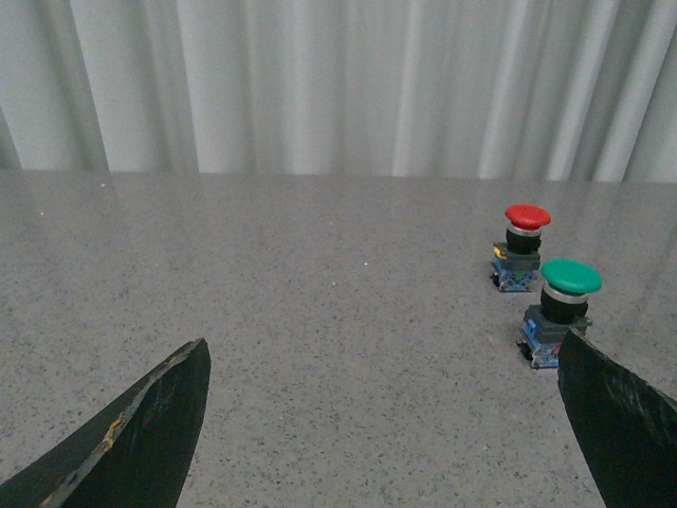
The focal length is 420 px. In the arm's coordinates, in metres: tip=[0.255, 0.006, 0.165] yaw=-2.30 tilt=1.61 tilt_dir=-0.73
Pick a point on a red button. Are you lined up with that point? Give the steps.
Red button: pixel (530, 217)
Spot straight below the gripper: below the image
Offset right in the image ~ 0.161 m
Offset up in the image ~ 0.261 m
Image right, in the arm's axes = (cos(yaw), sin(yaw)) = (cos(-2.30), sin(-2.30)) = (-0.666, -0.746)
Image up, in the arm's axes = (-sin(yaw), cos(yaw)) = (0.746, -0.666)
Move = offset right * image right + offset up * image up = 0.161 * (-0.666, -0.746) + 0.261 * (0.746, -0.666) = (0.087, -0.294) m
Goal = tip + move = (0.255, 0.006) + (0.087, -0.294) = (0.342, -0.288) m
Distance to move = sqrt(0.087**2 + (-0.294)**2) = 0.307 m
Lined up (within 0.02 m)? 0.307 >= 0.02, so no
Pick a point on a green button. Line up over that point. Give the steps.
Green button: pixel (572, 277)
Spot straight below the gripper: below the image
Offset right in the image ~ 0.150 m
Offset up in the image ~ 0.162 m
Image right, in the arm's axes = (cos(yaw), sin(yaw)) = (cos(-2.30), sin(-2.30)) = (-0.666, -0.746)
Image up, in the arm's axes = (-sin(yaw), cos(yaw)) = (0.746, -0.666)
Move = offset right * image right + offset up * image up = 0.150 * (-0.666, -0.746) + 0.162 * (0.746, -0.666) = (0.021, -0.220) m
Goal = tip + move = (0.255, 0.006) + (0.021, -0.220) = (0.276, -0.214) m
Distance to move = sqrt(0.021**2 + (-0.220)**2) = 0.221 m
Lined up before the move (within 0.02 m)? 0.221 >= 0.02, so no
